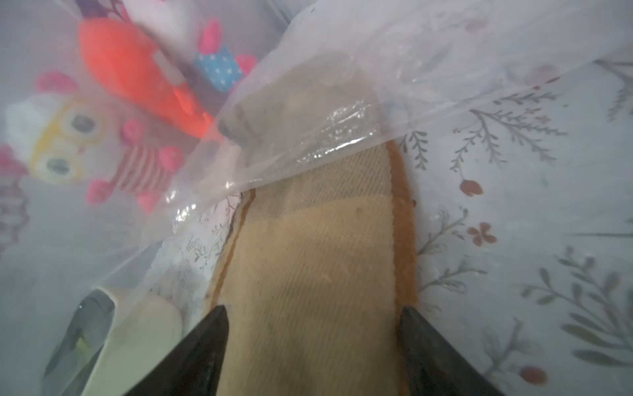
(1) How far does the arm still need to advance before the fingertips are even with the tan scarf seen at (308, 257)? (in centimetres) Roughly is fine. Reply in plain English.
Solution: 4 centimeters along the approach axis.
